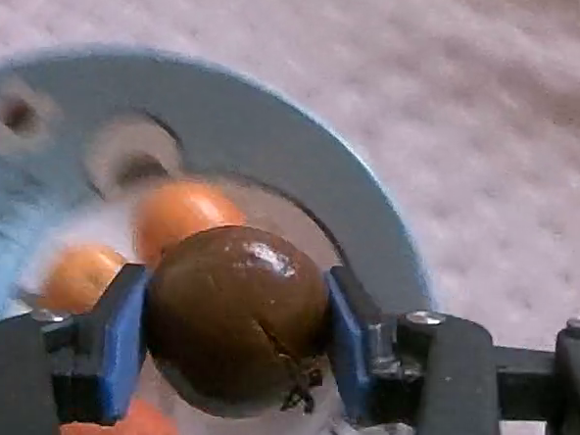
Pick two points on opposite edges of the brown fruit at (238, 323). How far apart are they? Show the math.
Actual size ≈ 3.1 cm
Opposite edges: (238, 225), (238, 405)
Size in the image = 405 − 225 = 180 px
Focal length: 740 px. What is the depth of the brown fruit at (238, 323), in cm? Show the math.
Distance from the camera = focal length × actual size ÷ size in the image = 740 × 3.1 ÷ 180 = 12.7 cm
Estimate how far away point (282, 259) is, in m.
0.125
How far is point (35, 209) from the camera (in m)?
0.233
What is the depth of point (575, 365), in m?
0.081
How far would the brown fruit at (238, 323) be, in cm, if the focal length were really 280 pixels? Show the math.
Distance from the camera = focal length × actual size ÷ size in the image = 280 × 3.1 ÷ 180 = 4.8 cm
